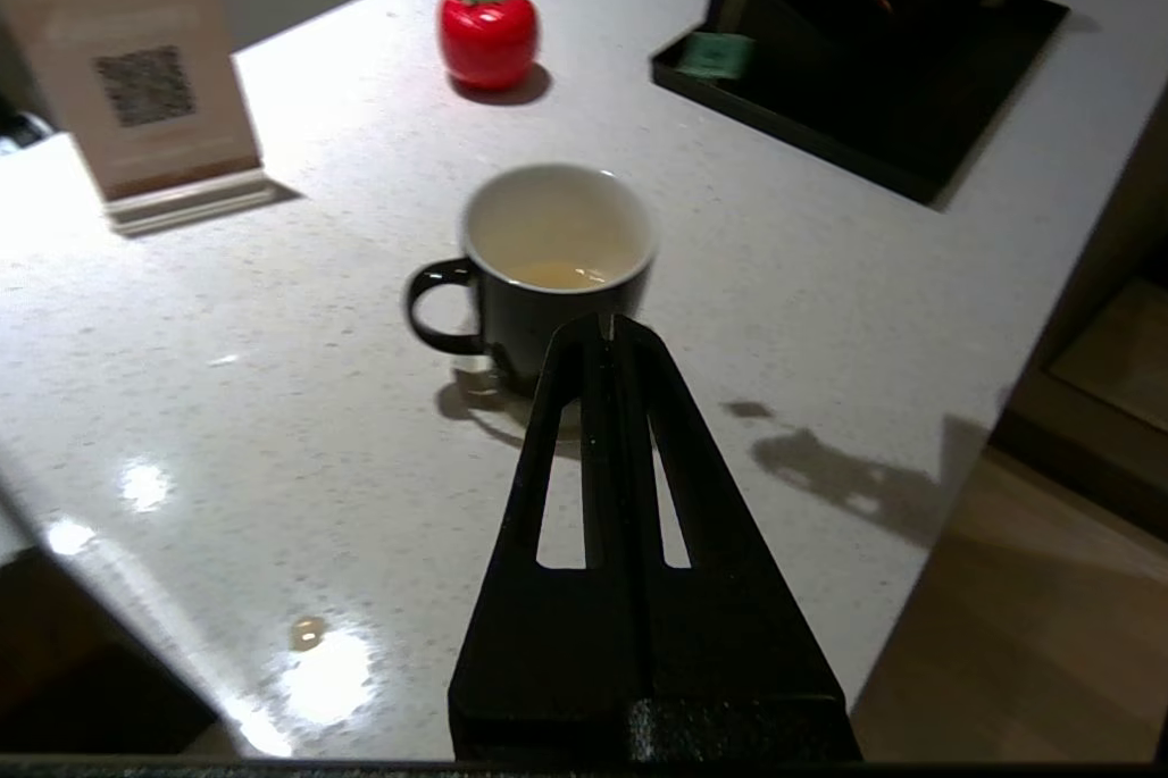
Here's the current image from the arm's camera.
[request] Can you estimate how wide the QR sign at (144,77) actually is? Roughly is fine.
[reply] The width across the QR sign at (144,77) works out to 0.04 m.
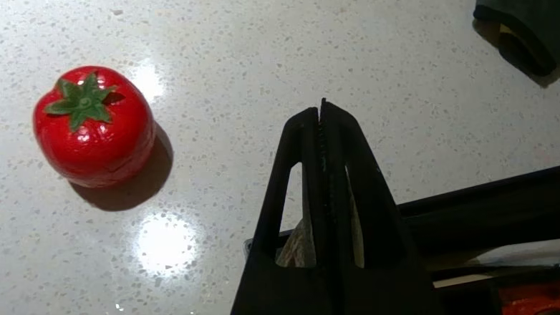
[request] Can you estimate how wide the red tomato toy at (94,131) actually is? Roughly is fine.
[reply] The width across the red tomato toy at (94,131) works out to 0.08 m.
